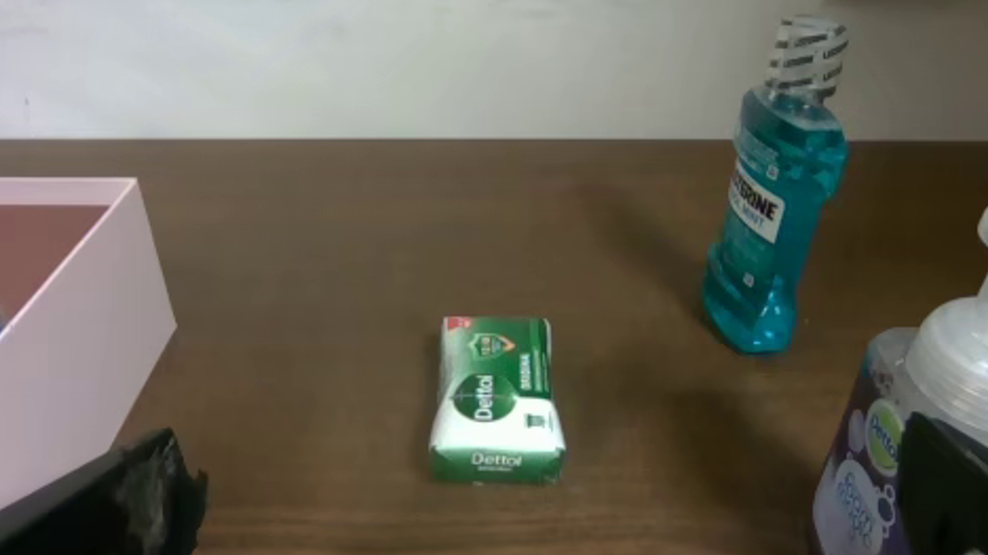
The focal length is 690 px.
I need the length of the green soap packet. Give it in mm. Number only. 79
